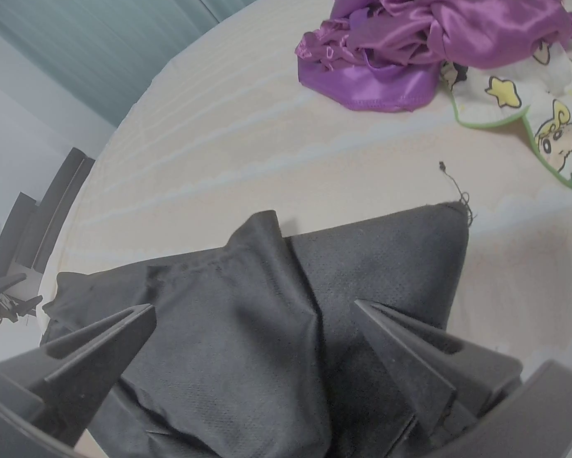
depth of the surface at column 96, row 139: 1526 millimetres
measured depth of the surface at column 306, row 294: 113 millimetres
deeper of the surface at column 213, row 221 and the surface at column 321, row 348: The surface at column 213, row 221
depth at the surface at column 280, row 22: 333 millimetres
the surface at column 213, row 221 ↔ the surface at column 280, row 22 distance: 458 millimetres
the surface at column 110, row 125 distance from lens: 1658 millimetres
